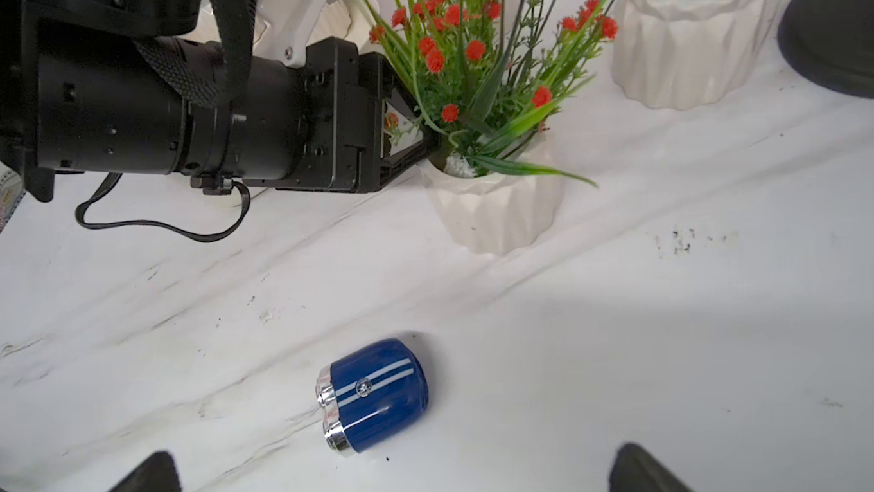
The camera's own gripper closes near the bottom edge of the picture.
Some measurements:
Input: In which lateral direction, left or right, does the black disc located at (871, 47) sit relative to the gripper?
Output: Right.
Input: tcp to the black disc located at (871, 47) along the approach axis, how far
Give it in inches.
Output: 8.9 inches.
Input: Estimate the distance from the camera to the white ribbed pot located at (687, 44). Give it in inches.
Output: 10.7 inches.
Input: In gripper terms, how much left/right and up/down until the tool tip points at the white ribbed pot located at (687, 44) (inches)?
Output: Right by 7.3 inches; up by 2.7 inches.
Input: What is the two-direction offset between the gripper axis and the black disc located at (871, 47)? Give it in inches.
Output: Right by 11.7 inches; up by 2.7 inches.
